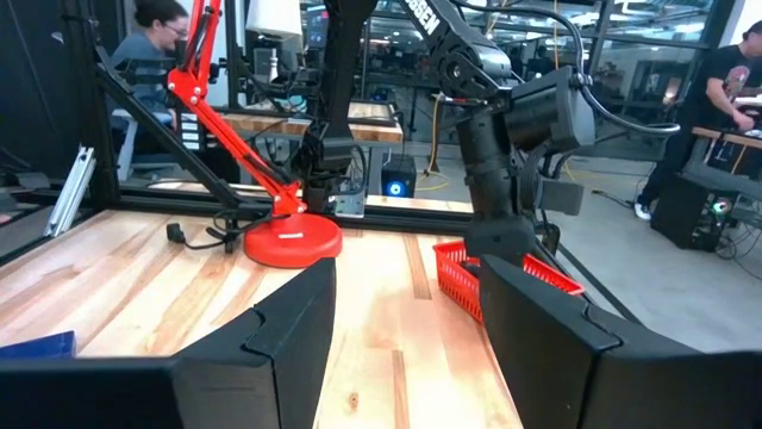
Query: Which direction, left or right, would the blue block seen at column 56, row 346 travel in this view if relocated to the gripper's other side?
Result: Right.
Query: A vertical line starts at the photo's centre and slides sideways. To cross the blue block seen at column 56, row 346 before reaching a side edge, which way should it slide, right or left?
Result: Left.
